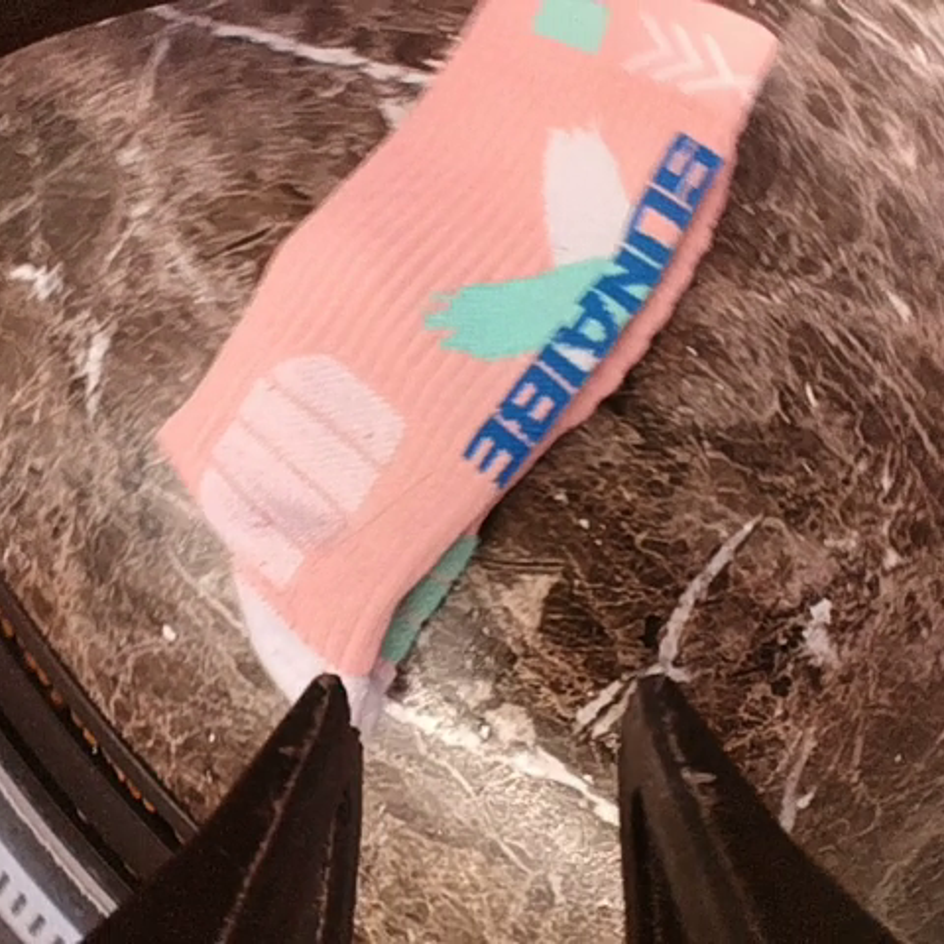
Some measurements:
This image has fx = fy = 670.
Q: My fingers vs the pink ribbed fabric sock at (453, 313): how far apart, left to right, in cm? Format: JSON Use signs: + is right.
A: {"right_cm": -1.0}
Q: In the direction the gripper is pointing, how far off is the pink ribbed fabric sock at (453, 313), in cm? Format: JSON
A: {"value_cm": 9.9}
